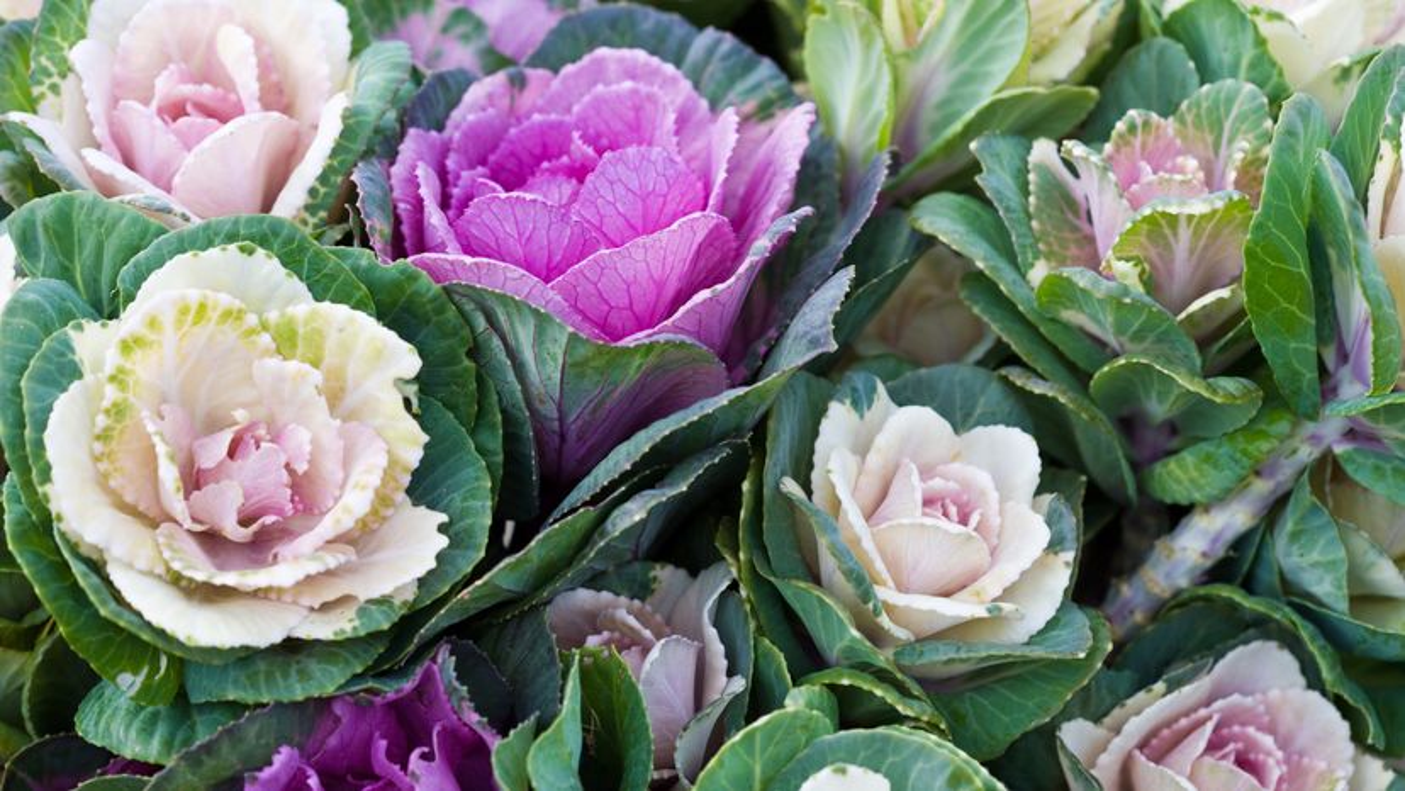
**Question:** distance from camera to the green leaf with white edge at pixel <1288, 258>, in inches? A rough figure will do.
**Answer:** 22 in

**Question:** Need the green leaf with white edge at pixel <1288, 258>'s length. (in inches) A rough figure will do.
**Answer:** 3 in

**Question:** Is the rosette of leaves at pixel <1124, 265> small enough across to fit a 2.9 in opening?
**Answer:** Nope

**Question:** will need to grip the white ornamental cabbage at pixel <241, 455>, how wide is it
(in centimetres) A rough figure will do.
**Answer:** 10 cm

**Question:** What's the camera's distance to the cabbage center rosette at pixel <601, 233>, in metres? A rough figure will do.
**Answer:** 0.57 m

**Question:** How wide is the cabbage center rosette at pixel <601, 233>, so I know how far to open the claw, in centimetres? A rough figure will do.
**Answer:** 11 cm

